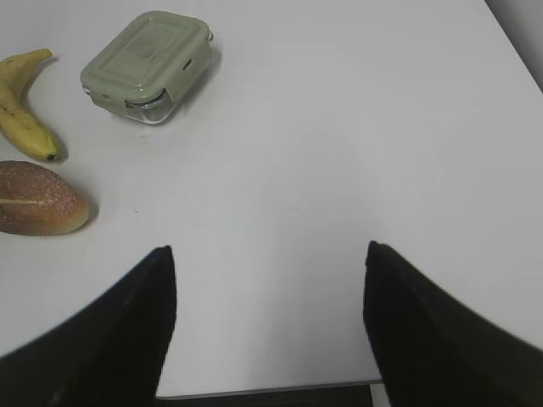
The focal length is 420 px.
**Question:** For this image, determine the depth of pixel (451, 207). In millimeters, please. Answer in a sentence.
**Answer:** Measured from the camera, pixel (451, 207) is 367 mm away.

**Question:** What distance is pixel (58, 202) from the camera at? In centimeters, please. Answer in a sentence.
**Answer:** The depth of pixel (58, 202) is 36 cm.

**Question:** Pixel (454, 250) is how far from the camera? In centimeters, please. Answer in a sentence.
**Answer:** The camera sees pixel (454, 250) at a depth of 34 cm.

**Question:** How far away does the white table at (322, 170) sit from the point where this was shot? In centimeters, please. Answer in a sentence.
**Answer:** The distance from the camera to the white table at (322, 170) is 40 cm.

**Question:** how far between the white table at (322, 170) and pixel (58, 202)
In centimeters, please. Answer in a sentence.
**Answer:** Measured in 3D, the distance from the white table at (322, 170) to pixel (58, 202) is 24 cm.

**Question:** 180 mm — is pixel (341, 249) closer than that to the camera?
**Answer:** no

